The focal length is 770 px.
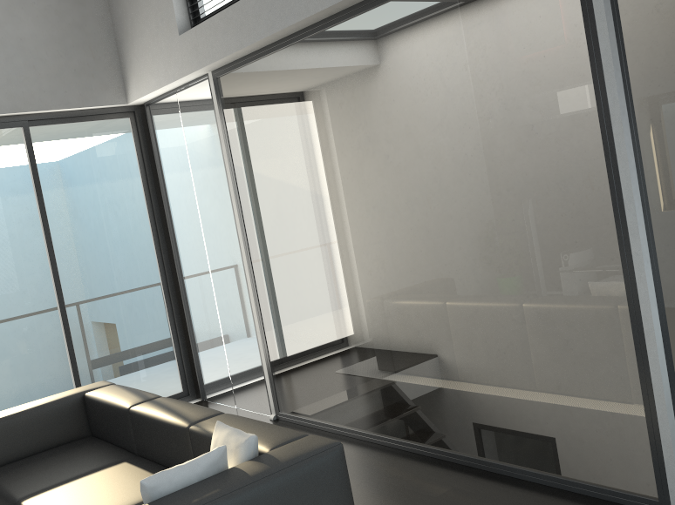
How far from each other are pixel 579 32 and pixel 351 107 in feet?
5.29

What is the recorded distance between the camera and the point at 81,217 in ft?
21.5

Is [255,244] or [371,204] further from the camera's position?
[255,244]

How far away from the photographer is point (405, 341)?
463 centimetres

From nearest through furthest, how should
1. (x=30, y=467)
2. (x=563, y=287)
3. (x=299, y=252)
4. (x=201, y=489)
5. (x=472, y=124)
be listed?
(x=201, y=489), (x=563, y=287), (x=472, y=124), (x=30, y=467), (x=299, y=252)

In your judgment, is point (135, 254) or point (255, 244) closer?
point (255, 244)

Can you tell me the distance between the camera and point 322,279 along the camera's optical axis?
204 inches

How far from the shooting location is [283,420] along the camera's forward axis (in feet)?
19.5

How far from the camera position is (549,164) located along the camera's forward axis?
140 inches

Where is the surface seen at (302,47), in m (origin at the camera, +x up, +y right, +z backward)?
(1.30, -0.22, -4.86)

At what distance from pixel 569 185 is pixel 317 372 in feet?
8.39

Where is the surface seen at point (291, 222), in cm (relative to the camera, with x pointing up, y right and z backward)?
(21, -32, -534)

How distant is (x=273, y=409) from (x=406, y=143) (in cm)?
267

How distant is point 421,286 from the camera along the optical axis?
14.5 feet

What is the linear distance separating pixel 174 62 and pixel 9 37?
1402 mm

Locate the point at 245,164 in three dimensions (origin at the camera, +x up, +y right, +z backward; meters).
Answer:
(0.64, -0.67, -5.67)

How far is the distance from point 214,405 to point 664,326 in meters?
4.34

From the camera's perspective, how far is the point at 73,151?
21.4 ft

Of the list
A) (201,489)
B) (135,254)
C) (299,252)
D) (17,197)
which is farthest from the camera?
(135,254)

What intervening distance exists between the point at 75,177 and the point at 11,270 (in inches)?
36.6

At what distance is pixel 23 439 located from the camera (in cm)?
483

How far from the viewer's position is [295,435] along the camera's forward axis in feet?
11.1

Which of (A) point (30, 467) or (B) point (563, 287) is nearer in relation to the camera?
(B) point (563, 287)
